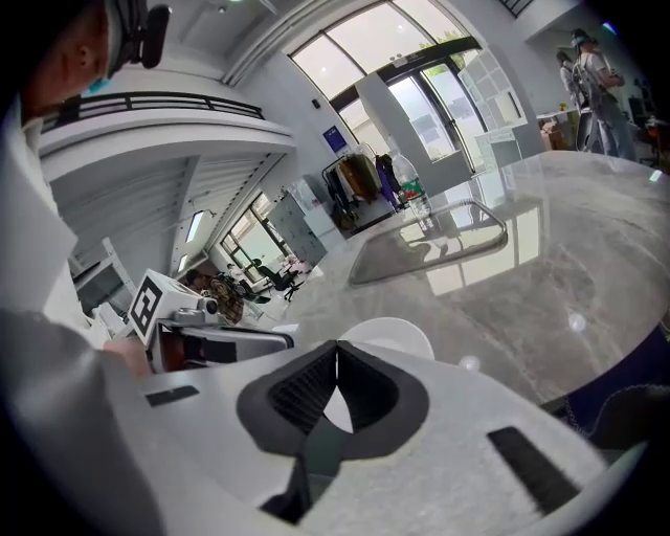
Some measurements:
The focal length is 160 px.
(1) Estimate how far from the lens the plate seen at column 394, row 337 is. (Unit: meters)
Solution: Approximately 0.189 m.
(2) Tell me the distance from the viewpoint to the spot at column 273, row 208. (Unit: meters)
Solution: Roughly 3.217 m.
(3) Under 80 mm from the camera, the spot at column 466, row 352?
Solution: No
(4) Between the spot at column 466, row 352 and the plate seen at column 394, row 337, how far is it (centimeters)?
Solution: Approximately 8.9 cm.
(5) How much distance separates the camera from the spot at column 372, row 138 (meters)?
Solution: 2.677 m, roughly.
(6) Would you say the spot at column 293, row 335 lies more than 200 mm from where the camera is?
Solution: Yes
